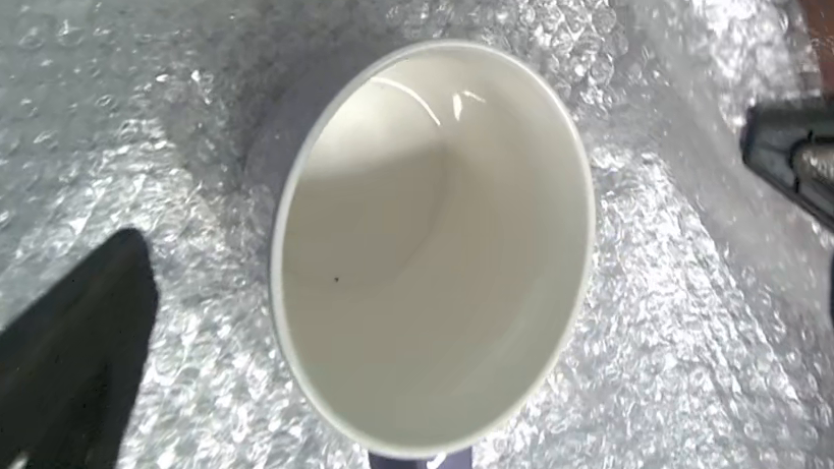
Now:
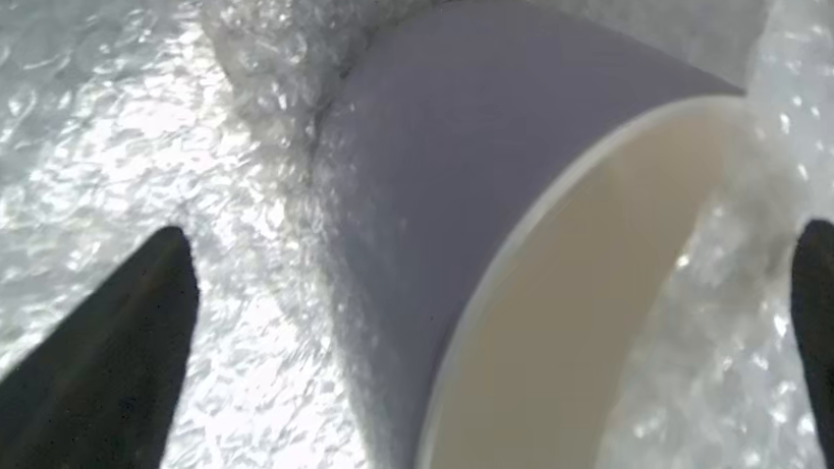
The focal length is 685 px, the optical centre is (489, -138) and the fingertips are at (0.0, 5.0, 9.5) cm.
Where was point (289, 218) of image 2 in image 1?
[228, 243]
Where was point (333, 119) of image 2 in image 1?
[251, 160]
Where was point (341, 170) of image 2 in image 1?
[256, 193]
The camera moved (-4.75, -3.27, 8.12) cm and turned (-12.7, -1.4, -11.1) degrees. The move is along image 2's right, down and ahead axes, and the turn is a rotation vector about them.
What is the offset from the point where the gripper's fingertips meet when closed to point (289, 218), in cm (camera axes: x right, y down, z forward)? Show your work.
Same point in image 1: (228, 243)
Lens distortion: small
With the camera's turn undone = (228, 243) rotated by (12.7, 1.4, 11.1) degrees = (219, 13)
Shift in y = 13 - 218 = -205 px
Pixels from centre = 13 - (-138) = 151 px
Depth = (focal length · move down - pixels from centre · move ahead) / shift = (685 · (-3.27) - 151 · 8.12) / (-205) = (-2239.95 - 1226.12) / (-205) = -3466.07 / (-205) = 16.9 cm
Right of the camera ≈ -4.9 cm
Down from the camera ≈ 8.2 cm
Offset = (right, down, depth) - fingertips = (-4.9, 8.2, 16.9) - (0.0, 5.0, 9.5) = (-4.9, 3.2, 7.4) cm
Would closing now pinch that exact spot? no
